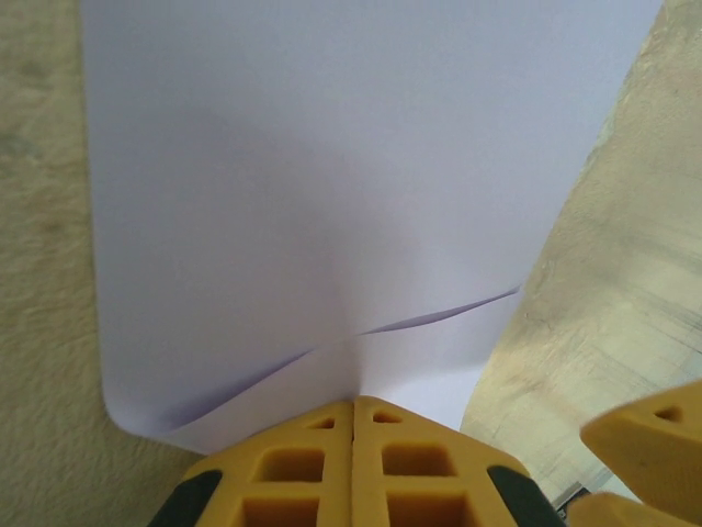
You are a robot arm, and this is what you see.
the spot at (587, 359) to the spot at (618, 459) depth separation (cm): 9.1
the spot at (346, 429) to the spot at (120, 281) depth separation (cm): 2.6
the spot at (452, 390) to the spot at (445, 73) depth separation (cm): 5.8
